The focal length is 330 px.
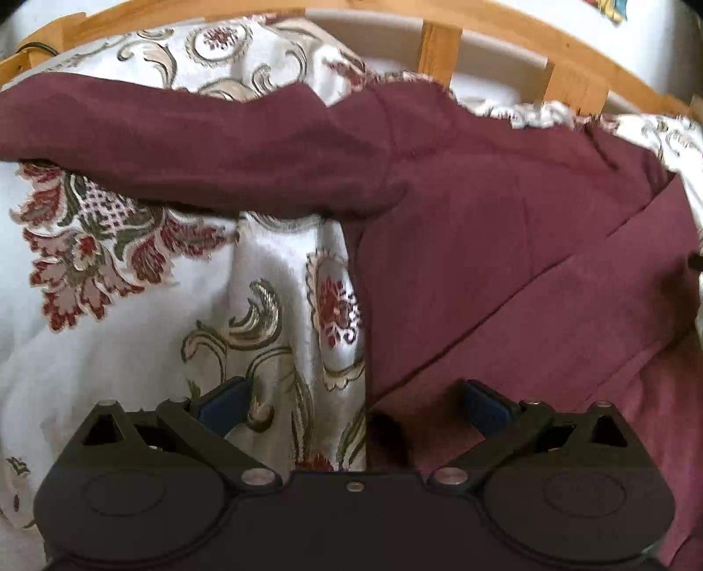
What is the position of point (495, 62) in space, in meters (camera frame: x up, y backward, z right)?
(0.328, -0.330, 0.190)

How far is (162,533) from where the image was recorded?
3.8cm

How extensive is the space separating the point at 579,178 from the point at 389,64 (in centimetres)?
27.5

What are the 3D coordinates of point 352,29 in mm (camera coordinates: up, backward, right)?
(329, -296, -5)

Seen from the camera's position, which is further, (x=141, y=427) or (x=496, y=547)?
(x=141, y=427)

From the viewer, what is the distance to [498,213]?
214 mm

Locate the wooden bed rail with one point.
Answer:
[483, 26]

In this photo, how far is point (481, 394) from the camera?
0.397 feet

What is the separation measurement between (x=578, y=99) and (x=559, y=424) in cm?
52.6

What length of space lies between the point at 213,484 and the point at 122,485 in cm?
2.1

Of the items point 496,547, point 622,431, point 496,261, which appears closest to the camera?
point 496,547

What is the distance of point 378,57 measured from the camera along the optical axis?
0.336 metres

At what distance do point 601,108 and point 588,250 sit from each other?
37.7 cm

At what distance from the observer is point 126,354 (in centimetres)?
14.7

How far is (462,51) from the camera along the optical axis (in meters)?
0.319

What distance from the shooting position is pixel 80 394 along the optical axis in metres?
0.124

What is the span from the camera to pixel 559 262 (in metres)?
0.206

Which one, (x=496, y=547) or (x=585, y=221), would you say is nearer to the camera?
(x=496, y=547)
